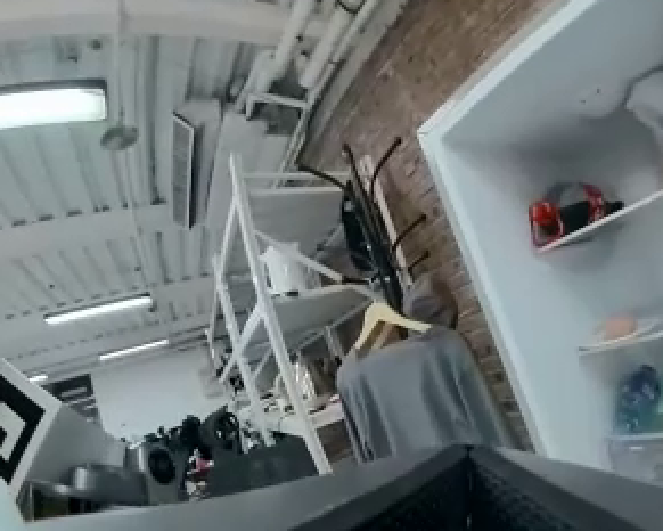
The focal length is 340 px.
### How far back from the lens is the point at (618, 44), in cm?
About 31.6 cm.

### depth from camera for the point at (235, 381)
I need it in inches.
About 134.9 in.

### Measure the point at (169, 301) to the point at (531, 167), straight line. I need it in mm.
Straight line: 4789 mm.

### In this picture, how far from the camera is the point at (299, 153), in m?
I'd say 2.393 m.

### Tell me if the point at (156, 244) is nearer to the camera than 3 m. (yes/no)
no

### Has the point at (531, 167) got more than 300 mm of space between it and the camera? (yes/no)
yes

